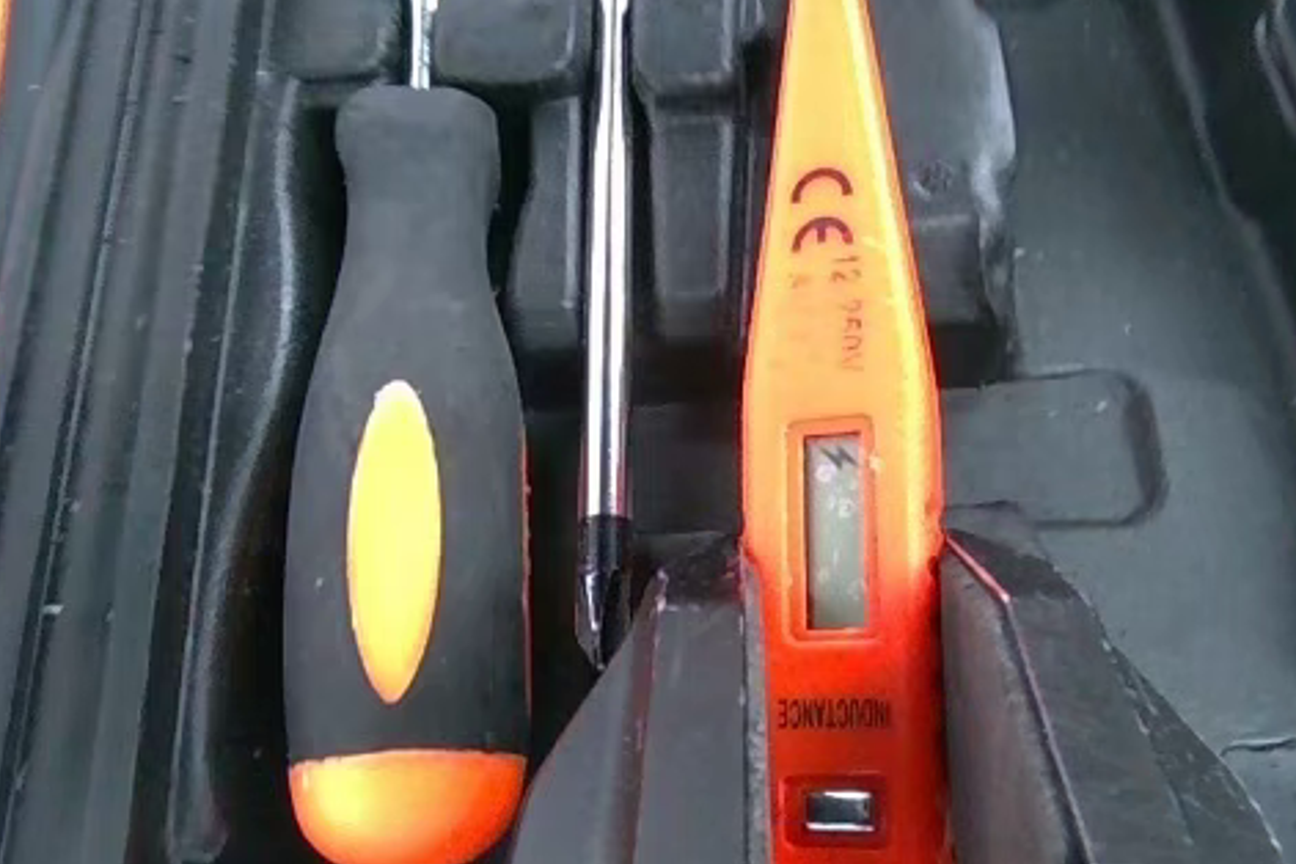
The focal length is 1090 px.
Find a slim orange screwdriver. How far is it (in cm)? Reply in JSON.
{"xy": [843, 449], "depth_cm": 9.4}
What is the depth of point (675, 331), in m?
0.119
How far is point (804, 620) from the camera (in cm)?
9.1
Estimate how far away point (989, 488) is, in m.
0.125
